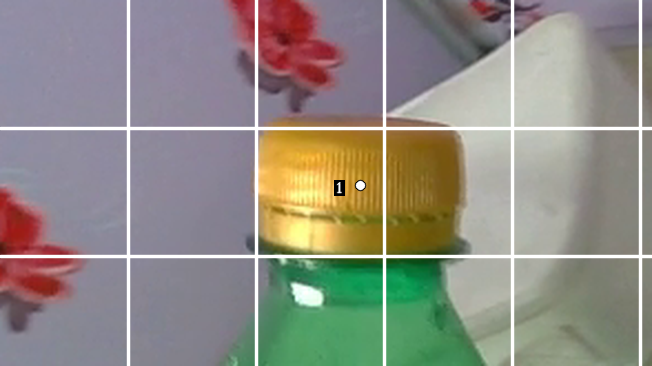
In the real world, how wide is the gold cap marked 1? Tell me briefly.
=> In reality, the gold cap marked 1 is 2.0 centimeters wide.
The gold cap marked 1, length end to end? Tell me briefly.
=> At its longest, the gold cap marked 1 measures roughly 3.1 centimeters.
